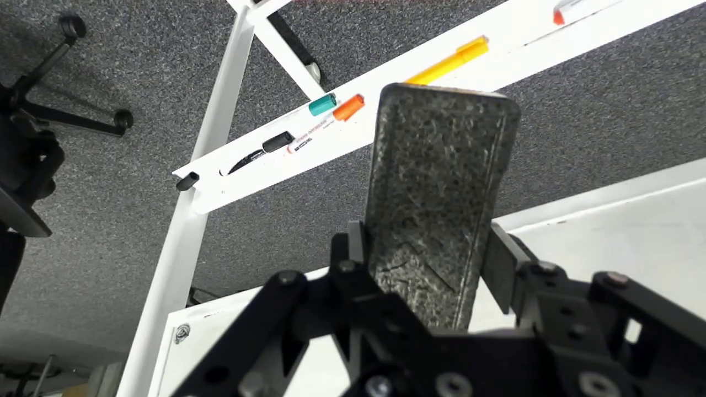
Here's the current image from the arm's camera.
The distance separating the surface at (140, 250) and the pen tray at (249, 180) is roughly 2.143 m.
Comparing the surface at (275, 111) with the pen tray at (249, 180), the object at greater depth is the surface at (275, 111).
The surface at (359, 278) is at a depth of 0.119 m.
